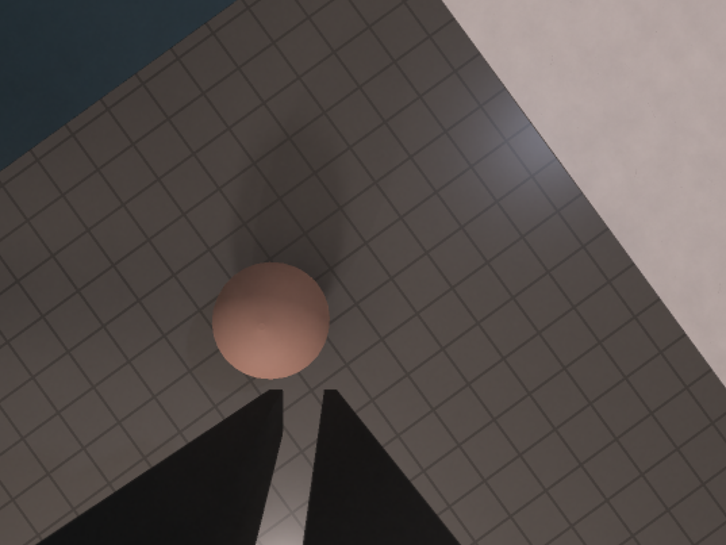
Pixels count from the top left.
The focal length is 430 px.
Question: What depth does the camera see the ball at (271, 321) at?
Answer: The camera is 8.9 inches from the ball at (271, 321).

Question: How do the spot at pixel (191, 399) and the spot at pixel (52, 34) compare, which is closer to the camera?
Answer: That's the spot at pixel (191, 399).

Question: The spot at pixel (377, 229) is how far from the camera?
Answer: About 11.9 inches from the camera.

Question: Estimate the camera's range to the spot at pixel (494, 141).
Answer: Its depth is about 12.1 inches.

